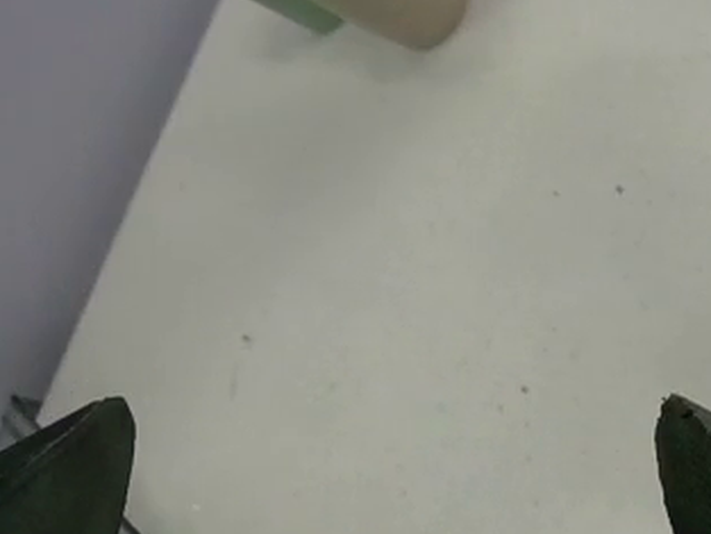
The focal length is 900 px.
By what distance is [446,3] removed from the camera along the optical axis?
52.7 centimetres

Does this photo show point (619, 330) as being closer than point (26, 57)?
Yes

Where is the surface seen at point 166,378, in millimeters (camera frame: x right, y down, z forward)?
(-135, 80, 647)

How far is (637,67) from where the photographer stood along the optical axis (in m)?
0.422

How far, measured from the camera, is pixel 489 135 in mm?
482

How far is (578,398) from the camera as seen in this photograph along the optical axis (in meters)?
0.381

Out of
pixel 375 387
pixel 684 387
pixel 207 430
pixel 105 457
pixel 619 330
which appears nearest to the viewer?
pixel 105 457

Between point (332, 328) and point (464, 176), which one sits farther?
point (332, 328)

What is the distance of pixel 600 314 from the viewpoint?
1.273 ft

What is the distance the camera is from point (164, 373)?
65.1 centimetres

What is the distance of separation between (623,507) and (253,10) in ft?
1.771

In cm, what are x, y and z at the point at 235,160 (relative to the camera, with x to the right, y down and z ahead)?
(-9.0, -8.0, 68.4)

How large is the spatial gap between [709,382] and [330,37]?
39.8cm

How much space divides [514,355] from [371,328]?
106mm

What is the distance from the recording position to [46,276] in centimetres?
81.2

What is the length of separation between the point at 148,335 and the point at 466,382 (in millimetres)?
333

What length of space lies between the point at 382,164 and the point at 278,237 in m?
0.099

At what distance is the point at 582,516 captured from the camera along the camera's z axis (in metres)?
0.360

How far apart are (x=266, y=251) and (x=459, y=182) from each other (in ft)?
0.562

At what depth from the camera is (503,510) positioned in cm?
39.0

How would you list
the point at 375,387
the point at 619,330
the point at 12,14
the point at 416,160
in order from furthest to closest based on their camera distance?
the point at 12,14, the point at 416,160, the point at 375,387, the point at 619,330

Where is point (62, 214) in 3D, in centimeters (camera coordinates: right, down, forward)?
(-26.1, -4.6, 81.0)

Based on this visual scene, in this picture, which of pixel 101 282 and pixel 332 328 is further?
pixel 101 282
